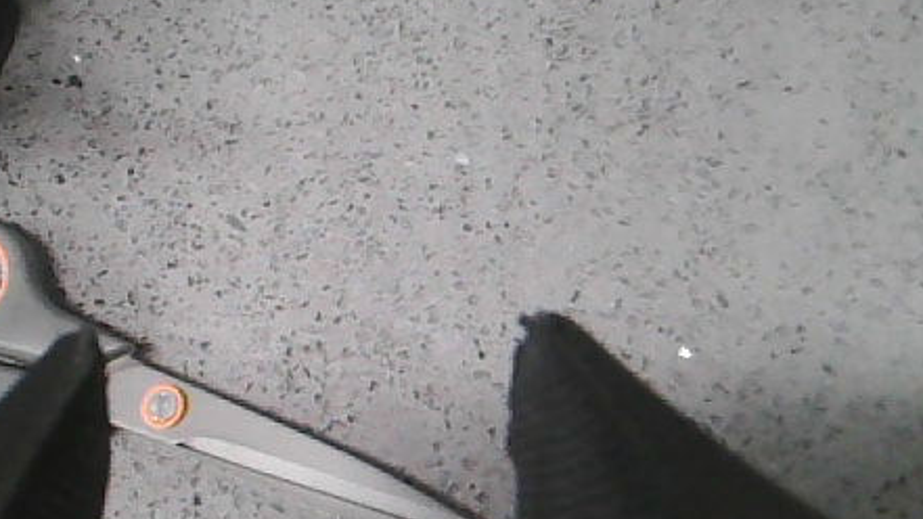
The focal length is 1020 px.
TCP to the scissors, side/vertical/depth components, in inches? Format: JSON Use signs: + is right and up and forward.
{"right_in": -1.4, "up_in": -3.0, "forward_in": 4.1}
